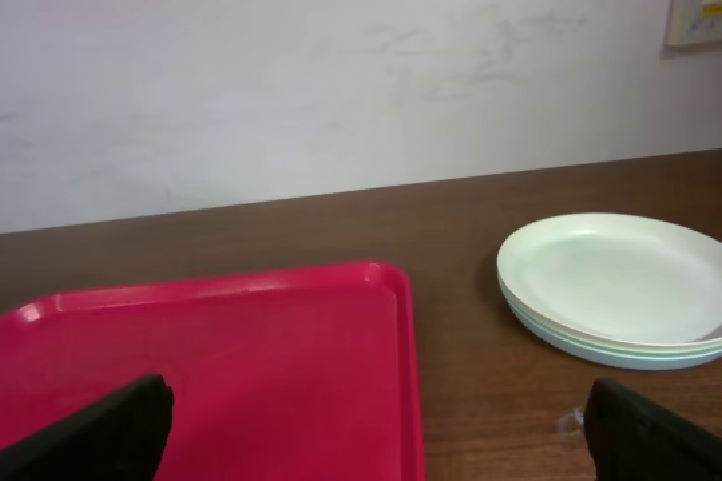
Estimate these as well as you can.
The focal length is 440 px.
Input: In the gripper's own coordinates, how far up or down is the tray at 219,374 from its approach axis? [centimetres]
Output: You'd move 16.7 cm down.
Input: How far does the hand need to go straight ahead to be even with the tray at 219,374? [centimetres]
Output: 19.1 cm from the fingertips.
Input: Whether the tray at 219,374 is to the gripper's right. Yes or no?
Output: no
